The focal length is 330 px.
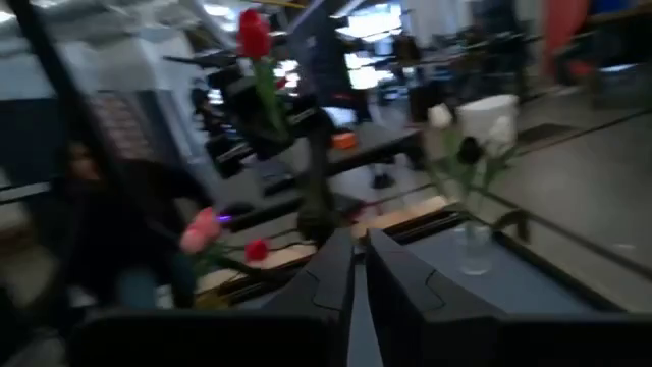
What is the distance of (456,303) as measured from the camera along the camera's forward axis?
2.37 inches

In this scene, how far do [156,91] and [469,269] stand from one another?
536.2 cm

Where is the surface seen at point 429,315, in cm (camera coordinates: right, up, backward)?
(1.8, -2.4, -6.0)

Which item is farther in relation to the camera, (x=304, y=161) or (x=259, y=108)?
(x=304, y=161)

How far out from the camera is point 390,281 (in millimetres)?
81

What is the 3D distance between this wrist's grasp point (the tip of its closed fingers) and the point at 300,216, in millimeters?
664

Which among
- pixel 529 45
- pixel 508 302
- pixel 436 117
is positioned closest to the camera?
pixel 508 302

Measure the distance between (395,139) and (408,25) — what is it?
4.129m

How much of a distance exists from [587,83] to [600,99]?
0.246 meters

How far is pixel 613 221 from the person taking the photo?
1.935 m

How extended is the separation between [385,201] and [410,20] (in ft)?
9.872

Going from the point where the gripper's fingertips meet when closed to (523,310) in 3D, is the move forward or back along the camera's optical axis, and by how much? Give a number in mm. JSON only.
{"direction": "forward", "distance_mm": 435}

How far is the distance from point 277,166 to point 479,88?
165.42 inches

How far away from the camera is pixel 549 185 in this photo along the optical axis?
250.8cm

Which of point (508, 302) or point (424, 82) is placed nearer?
point (508, 302)

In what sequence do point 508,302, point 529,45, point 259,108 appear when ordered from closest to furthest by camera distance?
1. point 259,108
2. point 508,302
3. point 529,45

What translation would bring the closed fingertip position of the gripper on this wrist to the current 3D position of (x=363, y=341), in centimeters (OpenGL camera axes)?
(5.0, -25.3, -46.7)

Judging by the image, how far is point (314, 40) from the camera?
47.77 inches

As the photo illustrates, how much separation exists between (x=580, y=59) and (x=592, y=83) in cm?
31.7

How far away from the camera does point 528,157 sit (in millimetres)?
3034

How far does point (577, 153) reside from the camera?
2.846m

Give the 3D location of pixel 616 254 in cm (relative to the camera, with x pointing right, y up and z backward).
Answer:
(149.5, -35.8, -170.0)

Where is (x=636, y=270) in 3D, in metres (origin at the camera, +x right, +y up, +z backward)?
(1.477, -0.410, -1.576)

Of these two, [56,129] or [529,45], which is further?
[529,45]

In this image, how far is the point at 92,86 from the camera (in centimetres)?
462.4

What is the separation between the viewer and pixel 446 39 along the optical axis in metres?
4.576

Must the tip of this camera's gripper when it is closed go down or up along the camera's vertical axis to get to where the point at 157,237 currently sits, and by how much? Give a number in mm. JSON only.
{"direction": "down", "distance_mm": 91}
